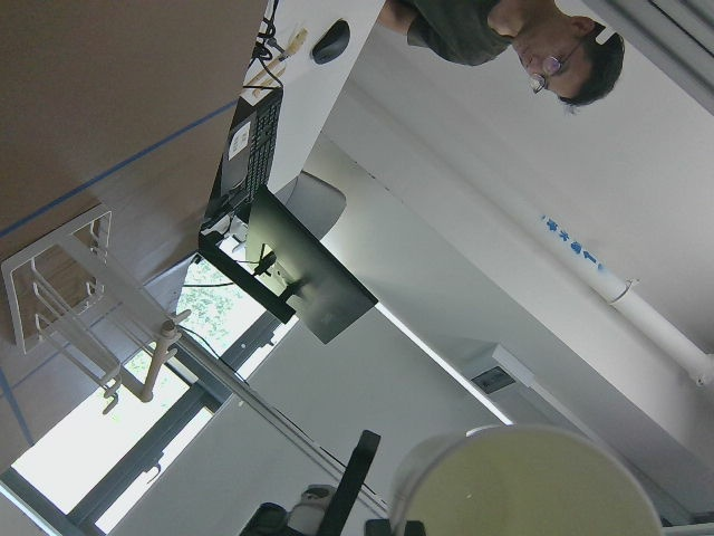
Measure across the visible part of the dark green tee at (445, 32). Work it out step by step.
Real span ~ 25.4 cm
Edge pixels: (408, 32), (495, 32)
Span in pixels = 495 - 408 = 87 px
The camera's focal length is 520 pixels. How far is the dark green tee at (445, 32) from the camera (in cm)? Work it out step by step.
Distance = focal length * real span / span in pixels = 520 * 25.4 / 87 = 151.8 cm
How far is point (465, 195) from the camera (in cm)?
252.0
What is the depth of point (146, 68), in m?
0.505
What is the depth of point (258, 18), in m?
0.610
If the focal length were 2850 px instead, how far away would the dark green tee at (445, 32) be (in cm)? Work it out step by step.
Distance = focal length * real span / span in pixels = 2850 * 25.4 / 87 = 832.1 cm
